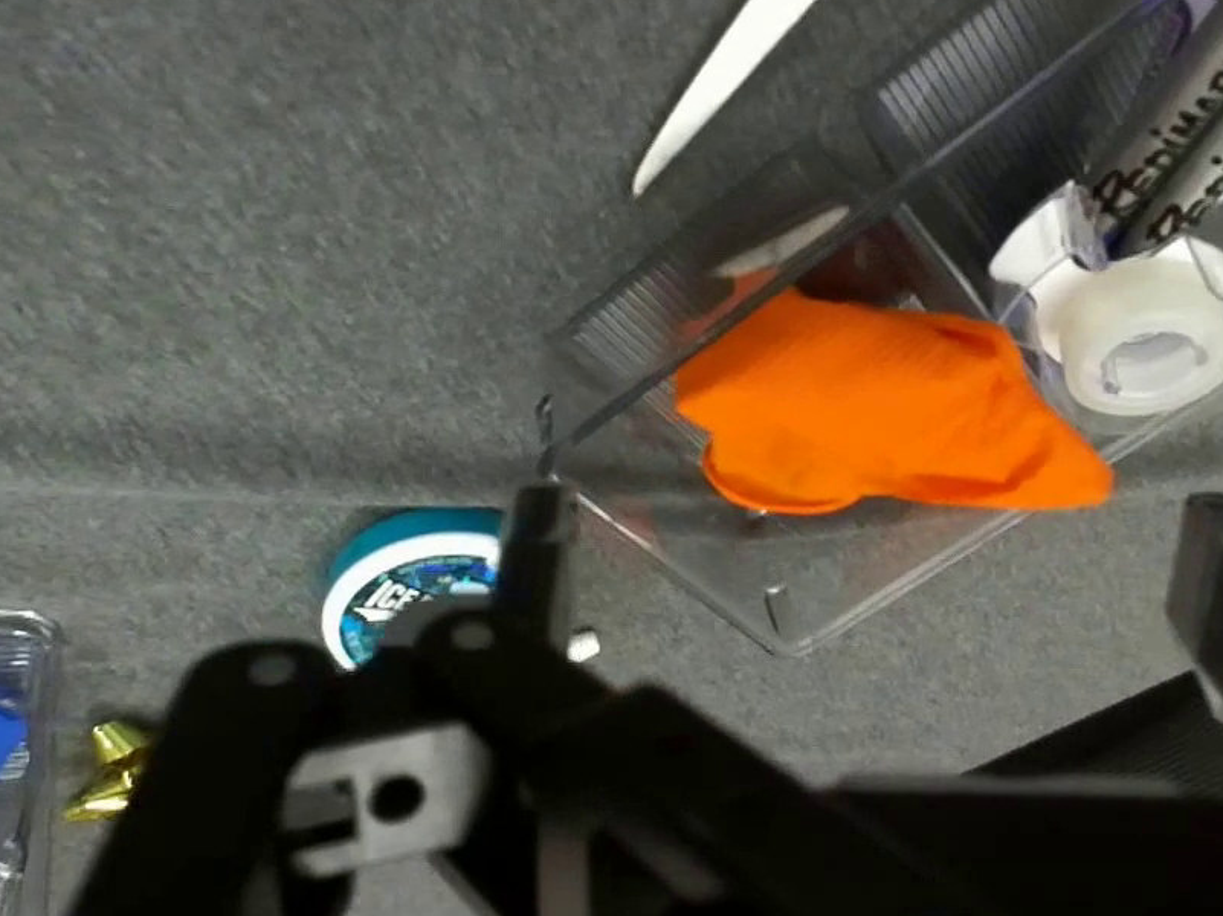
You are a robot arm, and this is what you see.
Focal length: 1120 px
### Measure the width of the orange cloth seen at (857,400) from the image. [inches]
2.0 in

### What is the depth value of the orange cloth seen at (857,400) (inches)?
10.7 in

